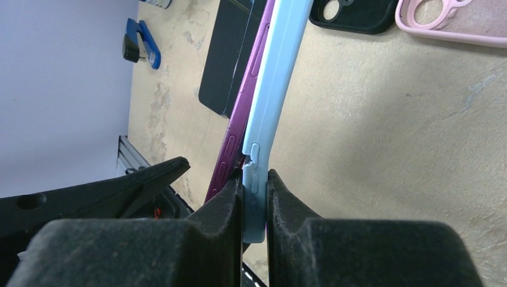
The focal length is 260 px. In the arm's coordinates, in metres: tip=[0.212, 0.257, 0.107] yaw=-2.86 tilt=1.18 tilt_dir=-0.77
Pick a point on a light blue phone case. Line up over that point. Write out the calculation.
Light blue phone case: at (291, 12)
Where the gripper would land: (346, 168)
Error right in the image: about 0.058 m, ignoring height (the point only appears left of the landing spot because of the viewpoint)
Error up in the image: about 0.058 m
Image right, in the arm's axes = (cos(yaw), sin(yaw)) = (cos(-2.86), sin(-2.86)) = (-0.961, -0.278)
Image up, in the arm's axes = (-sin(yaw), cos(yaw)) = (0.278, -0.961)
Move = error right * image right + error up * image up = 0.058 * (-0.961, -0.278) + 0.058 * (0.278, -0.961) = (-0.040, -0.072) m
Goal = tip + move = (0.212, 0.257) + (-0.040, -0.072) = (0.172, 0.185) m
Length of the move = sqrt((-0.040)^2 + (-0.072)^2) = 0.082 m
Lined up before the move (within 0.02 m)? 0.082 >= 0.02, so no
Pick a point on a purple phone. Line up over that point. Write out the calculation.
Purple phone: at (231, 158)
Where the gripper would land: (346, 168)
Error right in the image: about 0.017 m, ignoring height (the point only appears left of the landing spot because of the viewpoint)
Error up in the image: about 0.010 m
Image right, in the arm's axes = (cos(yaw), sin(yaw)) = (cos(-2.86), sin(-2.86)) = (-0.961, -0.278)
Image up, in the arm's axes = (-sin(yaw), cos(yaw)) = (0.278, -0.961)
Move = error right * image right + error up * image up = 0.017 * (-0.961, -0.278) + 0.010 * (0.278, -0.961) = (-0.014, -0.014) m
Goal = tip + move = (0.212, 0.257) + (-0.014, -0.014) = (0.198, 0.243) m
Length of the move = sqrt((-0.014)^2 + (-0.014)^2) = 0.01980 m
Lined up before the move (within 0.02 m)? 0.01980 < 0.02, so yes
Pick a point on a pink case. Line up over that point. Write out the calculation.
Pink case: at (470, 22)
Where the gripper would land: (346, 168)
Error right in the image: about 0.083 m
Error up in the image: about 0.086 m
Image right, in the arm's axes = (cos(yaw), sin(yaw)) = (cos(-2.86), sin(-2.86)) = (-0.961, -0.278)
Image up, in the arm's axes = (-sin(yaw), cos(yaw)) = (0.278, -0.961)
Move = error right * image right + error up * image up = 0.083 * (-0.961, -0.278) + 0.086 * (0.278, -0.961) = (-0.056, -0.106) m
Goal = tip + move = (0.212, 0.257) + (-0.056, -0.106) = (0.156, 0.151) m
Length of the move = sqrt((-0.056)^2 + (-0.106)^2) = 0.120 m
Lined up before the move (within 0.02 m)? 0.120 >= 0.02, so no
